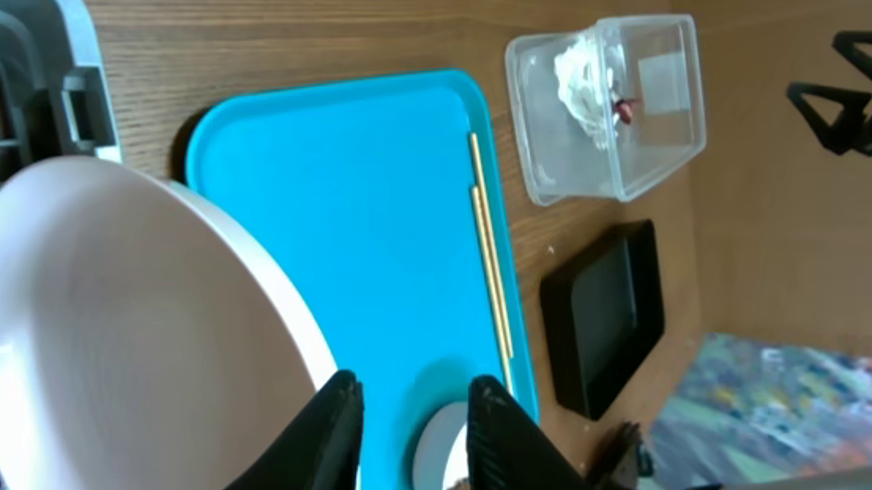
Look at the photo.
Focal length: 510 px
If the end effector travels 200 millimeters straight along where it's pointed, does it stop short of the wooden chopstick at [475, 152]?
Yes.
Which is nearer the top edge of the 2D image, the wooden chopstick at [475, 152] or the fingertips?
The wooden chopstick at [475, 152].
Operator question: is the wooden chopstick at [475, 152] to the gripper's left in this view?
No.
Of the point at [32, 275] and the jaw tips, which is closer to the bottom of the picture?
The jaw tips.
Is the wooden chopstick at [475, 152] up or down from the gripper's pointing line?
Down.
